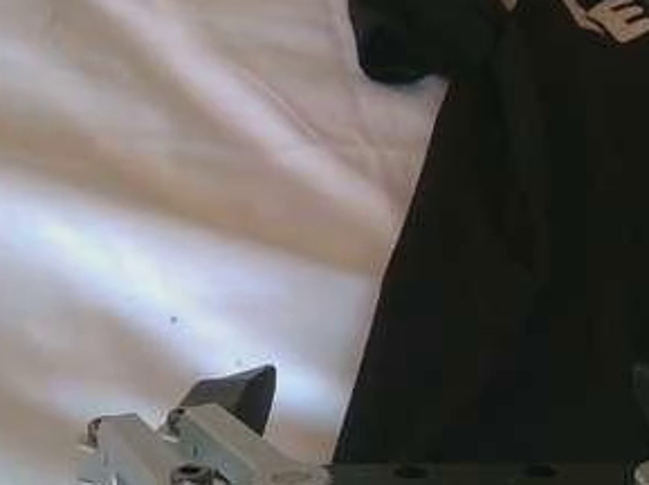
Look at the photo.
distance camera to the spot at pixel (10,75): 39.4 cm
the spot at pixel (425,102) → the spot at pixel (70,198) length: 19.0 cm
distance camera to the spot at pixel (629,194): 41.9 cm
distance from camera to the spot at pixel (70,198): 34.3 cm
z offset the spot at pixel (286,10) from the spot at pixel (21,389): 20.8 cm
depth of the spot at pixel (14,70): 39.7 cm
